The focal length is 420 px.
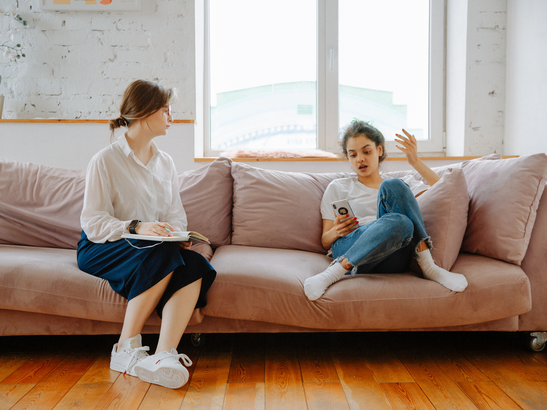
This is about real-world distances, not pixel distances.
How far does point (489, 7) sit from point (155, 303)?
9.41ft

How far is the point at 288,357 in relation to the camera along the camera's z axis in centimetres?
159

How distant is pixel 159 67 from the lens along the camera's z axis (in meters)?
2.79

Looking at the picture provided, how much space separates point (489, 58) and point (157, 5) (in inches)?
88.9

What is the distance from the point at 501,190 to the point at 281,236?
0.92 m

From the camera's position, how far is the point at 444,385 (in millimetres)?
1366

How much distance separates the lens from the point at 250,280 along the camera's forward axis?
149cm

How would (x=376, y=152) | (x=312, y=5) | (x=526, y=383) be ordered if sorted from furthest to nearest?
(x=312, y=5) > (x=376, y=152) > (x=526, y=383)

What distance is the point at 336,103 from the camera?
3083 millimetres

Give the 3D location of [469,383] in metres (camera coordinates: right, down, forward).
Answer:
(0.64, 0.58, 1.39)

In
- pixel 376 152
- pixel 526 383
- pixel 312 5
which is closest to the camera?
pixel 526 383

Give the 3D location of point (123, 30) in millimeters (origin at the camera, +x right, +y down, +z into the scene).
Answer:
(-999, -1163, 2765)

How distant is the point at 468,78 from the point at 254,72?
4.91ft

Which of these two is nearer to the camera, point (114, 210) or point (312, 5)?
point (114, 210)

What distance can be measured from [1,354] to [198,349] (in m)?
0.76

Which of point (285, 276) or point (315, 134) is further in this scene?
point (315, 134)

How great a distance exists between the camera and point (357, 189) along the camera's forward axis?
1.95 metres

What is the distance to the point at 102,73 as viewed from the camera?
2769 millimetres

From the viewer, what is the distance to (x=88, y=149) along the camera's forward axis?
8.67 ft

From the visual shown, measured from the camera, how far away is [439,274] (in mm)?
1533

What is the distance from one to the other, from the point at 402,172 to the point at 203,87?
166 cm

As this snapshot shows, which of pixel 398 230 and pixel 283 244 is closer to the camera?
pixel 398 230

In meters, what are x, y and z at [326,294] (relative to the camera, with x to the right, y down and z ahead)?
(0.19, 0.32, 1.47)
